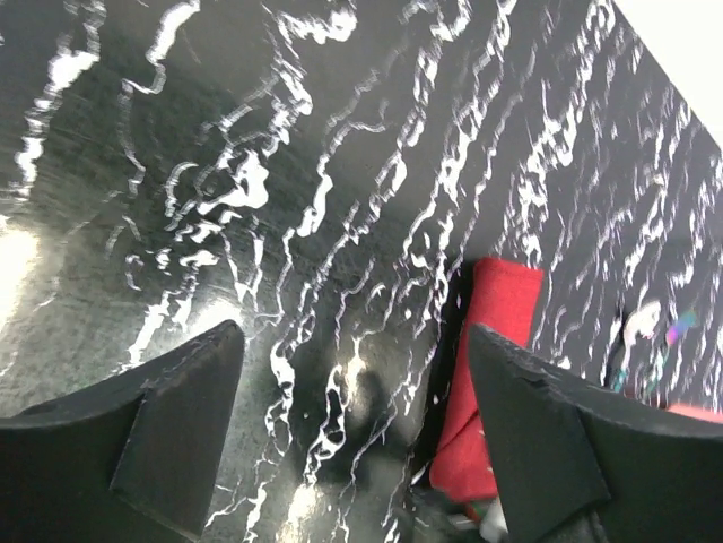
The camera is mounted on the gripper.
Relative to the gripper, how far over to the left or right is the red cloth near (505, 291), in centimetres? 12.8 cm right
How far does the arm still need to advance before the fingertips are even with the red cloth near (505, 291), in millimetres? 164 mm
